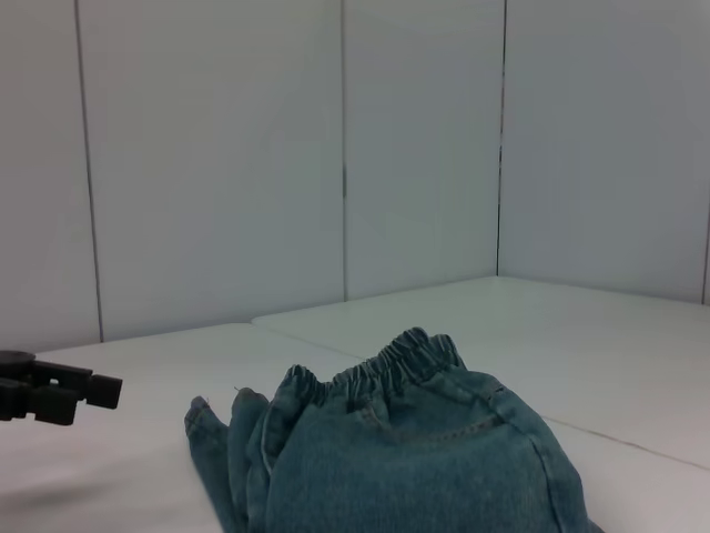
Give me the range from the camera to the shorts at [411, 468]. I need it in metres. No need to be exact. ~0.39 metres
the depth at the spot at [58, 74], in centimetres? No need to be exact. ~79 centimetres
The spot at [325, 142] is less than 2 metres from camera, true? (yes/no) Yes
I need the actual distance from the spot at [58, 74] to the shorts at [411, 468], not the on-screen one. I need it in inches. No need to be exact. ~26 inches
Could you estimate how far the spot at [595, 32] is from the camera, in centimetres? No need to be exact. ~113 centimetres
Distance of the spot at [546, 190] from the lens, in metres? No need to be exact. ~1.23 metres
